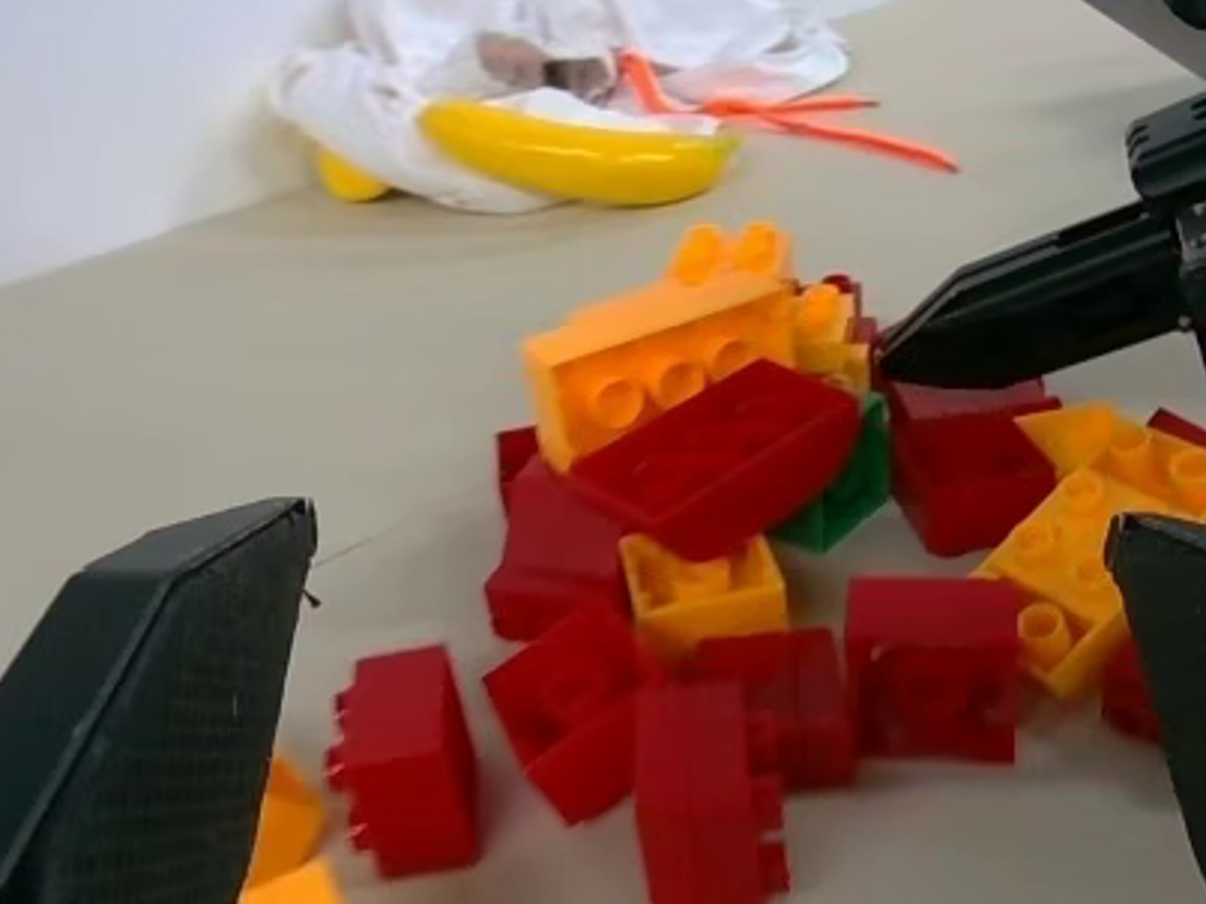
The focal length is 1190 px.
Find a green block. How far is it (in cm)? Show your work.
Position in the image: (860, 486)
Edges: (806, 546), (888, 431)
Size in the image = sqrt((888 - 806)^2 + (546 - 431)^2) = 141 px
Physical size ≈ 3.5 cm
Distance from the camera = focal length * physical size / size in the image = 1190 * 3.5 / 141 = 29.5 cm
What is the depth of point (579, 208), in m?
0.59
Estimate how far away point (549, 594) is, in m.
0.27
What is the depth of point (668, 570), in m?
0.26
